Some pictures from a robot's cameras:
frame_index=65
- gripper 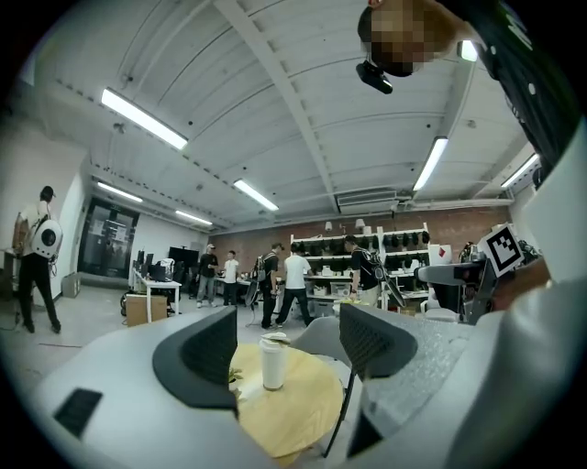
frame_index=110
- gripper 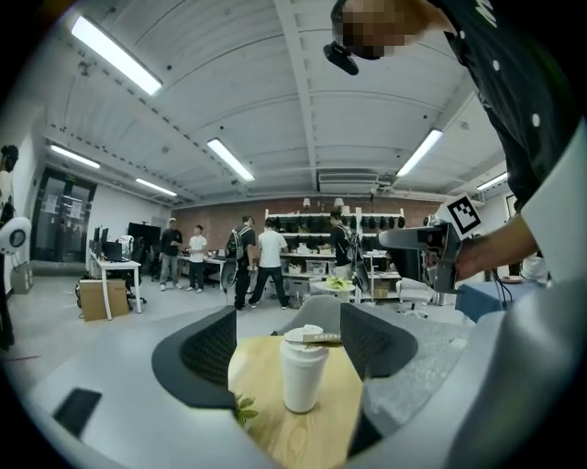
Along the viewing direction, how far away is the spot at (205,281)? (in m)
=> Around 3.47 metres.
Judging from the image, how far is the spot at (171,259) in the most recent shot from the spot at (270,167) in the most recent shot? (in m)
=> Around 3.16 metres.
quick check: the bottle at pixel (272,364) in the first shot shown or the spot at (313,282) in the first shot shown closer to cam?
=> The bottle at pixel (272,364) in the first shot shown.
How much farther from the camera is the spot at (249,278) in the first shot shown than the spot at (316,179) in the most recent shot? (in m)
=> 0.84 metres.
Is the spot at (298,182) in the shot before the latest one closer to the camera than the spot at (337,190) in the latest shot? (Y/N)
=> Y.
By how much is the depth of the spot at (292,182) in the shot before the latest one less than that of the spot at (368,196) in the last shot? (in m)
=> 0.49 metres.
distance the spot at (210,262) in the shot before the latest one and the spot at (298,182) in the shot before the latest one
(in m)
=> Around 3.01 metres.
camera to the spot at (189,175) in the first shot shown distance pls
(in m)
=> Around 2.36 metres.
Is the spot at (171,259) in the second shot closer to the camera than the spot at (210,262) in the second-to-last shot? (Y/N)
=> Y.
